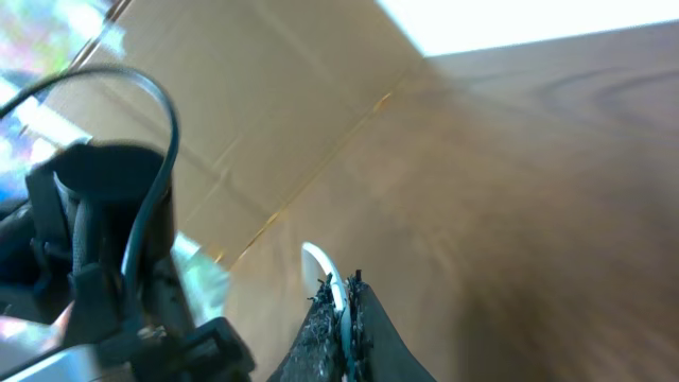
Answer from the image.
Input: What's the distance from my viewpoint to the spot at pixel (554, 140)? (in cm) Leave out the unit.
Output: 36.1
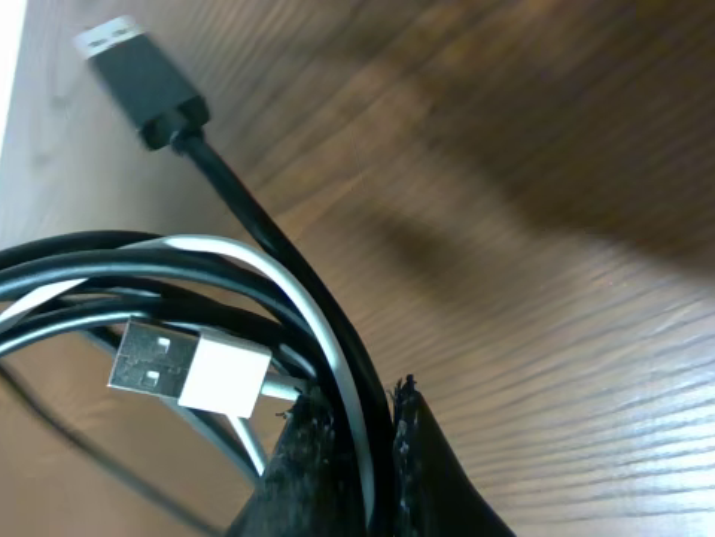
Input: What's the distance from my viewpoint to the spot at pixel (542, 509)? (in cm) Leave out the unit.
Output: 16.2
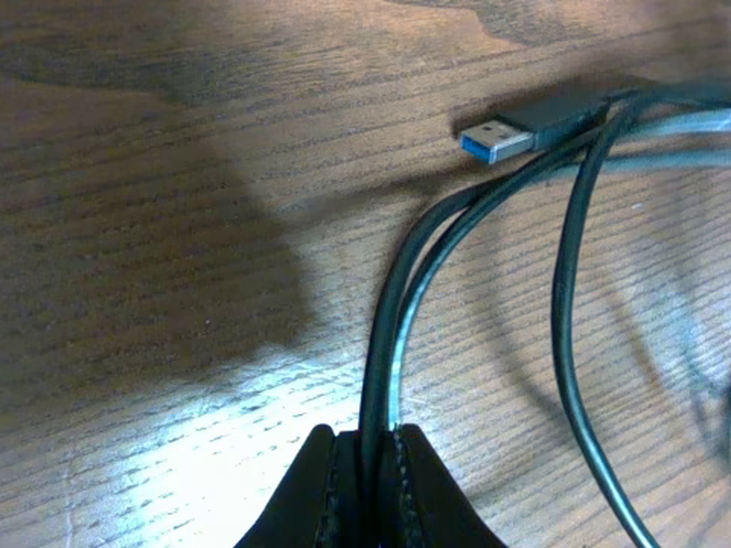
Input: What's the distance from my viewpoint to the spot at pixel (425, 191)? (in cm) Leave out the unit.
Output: 12.6
